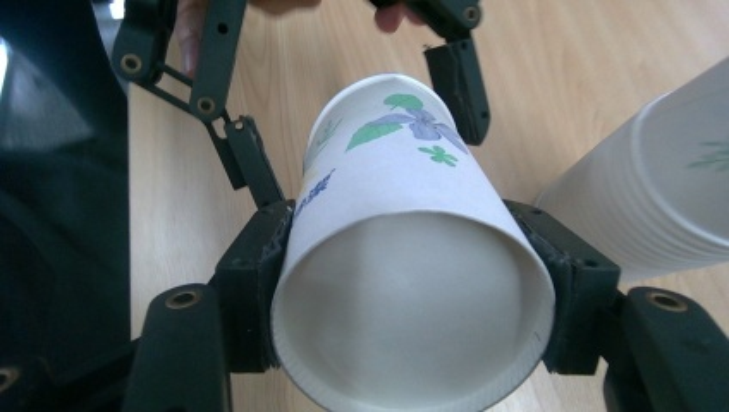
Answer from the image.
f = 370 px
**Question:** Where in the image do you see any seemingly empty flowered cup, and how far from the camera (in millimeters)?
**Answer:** column 404, row 258, 70 millimetres

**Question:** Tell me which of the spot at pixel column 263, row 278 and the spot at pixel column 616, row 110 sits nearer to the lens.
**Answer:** The spot at pixel column 263, row 278

